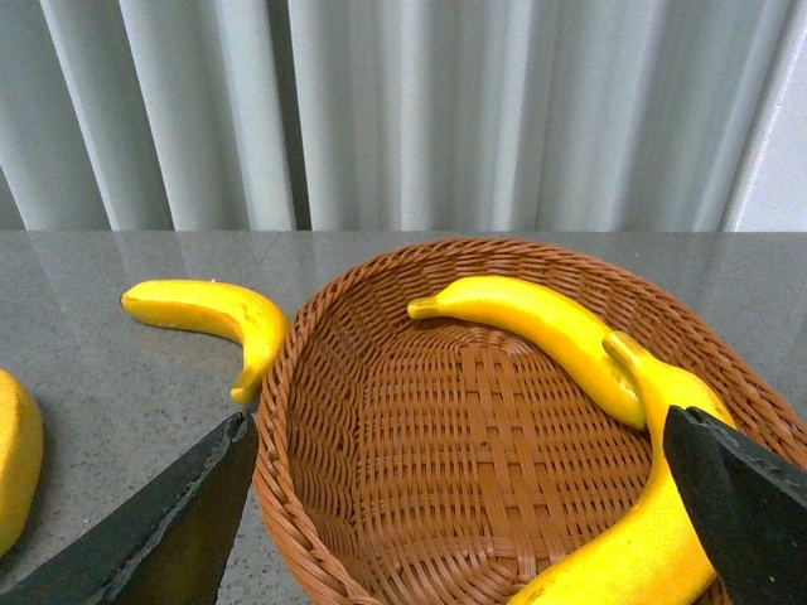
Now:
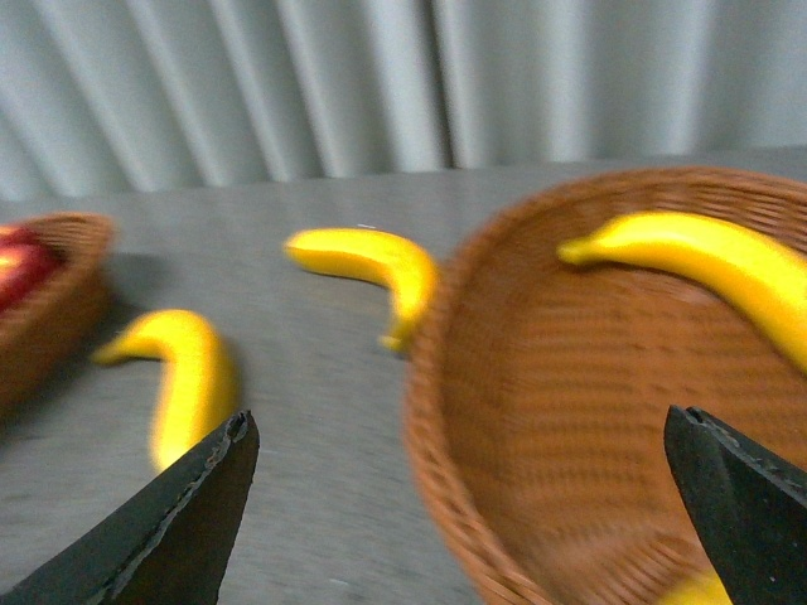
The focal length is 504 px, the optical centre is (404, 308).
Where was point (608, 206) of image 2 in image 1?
[447, 269]
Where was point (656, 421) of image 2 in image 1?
[488, 457]
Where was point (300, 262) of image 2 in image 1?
[136, 314]
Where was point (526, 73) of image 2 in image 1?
[374, 150]
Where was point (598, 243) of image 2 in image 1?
[439, 302]
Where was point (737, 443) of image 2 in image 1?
on the gripper
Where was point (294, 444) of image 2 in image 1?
hidden
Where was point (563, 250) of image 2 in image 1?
[409, 307]
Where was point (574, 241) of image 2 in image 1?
[419, 299]
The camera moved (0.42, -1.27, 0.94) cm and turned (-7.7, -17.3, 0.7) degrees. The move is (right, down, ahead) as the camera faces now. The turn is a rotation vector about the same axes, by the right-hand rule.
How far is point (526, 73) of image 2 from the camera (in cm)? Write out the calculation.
In image 1: (374, 150)
Lens distortion: small
Without the rotation = (374, 150) rotated by (7.7, 17.3, -0.7) degrees = (529, 65)
Disparity in y = 65 - 73 = -8 px, too small to triangulate
Depth ≈ 56.6 cm
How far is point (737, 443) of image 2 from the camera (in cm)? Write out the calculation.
In image 1: it moves with the camera, so can't triangulate
Depth ≈ 8.5 cm
